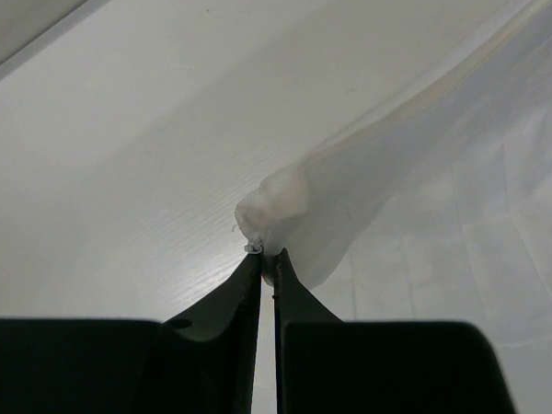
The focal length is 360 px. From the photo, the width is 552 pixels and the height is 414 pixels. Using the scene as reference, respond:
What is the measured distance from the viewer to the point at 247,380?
2.88 inches

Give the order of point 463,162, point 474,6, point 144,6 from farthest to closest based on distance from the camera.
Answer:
point 144,6 → point 474,6 → point 463,162

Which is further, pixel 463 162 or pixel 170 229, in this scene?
pixel 170 229

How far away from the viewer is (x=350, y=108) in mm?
344

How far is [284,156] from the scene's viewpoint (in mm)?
350

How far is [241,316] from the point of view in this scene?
0.269ft

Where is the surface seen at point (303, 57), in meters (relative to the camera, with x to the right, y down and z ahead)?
(0.026, -0.144, 0.350)

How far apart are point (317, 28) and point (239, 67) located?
8.4cm

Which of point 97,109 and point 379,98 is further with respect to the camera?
point 97,109

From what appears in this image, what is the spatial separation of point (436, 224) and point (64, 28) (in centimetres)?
41.7

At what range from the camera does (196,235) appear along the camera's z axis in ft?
1.18

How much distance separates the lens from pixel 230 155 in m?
0.36

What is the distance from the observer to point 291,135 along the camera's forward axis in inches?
13.77

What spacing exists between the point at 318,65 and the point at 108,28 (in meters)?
0.22

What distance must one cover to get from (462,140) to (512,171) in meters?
0.05

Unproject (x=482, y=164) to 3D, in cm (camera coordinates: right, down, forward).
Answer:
(17.3, -3.6, 29.8)

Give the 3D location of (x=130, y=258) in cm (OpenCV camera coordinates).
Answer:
(-14.8, 5.2, 36.7)

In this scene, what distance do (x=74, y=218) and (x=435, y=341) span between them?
0.41m

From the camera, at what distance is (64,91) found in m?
0.38

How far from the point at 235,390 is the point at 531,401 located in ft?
1.24

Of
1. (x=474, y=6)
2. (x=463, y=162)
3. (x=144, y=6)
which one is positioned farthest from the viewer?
(x=144, y=6)

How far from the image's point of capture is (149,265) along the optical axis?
1.196 ft

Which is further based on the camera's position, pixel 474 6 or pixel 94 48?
pixel 94 48
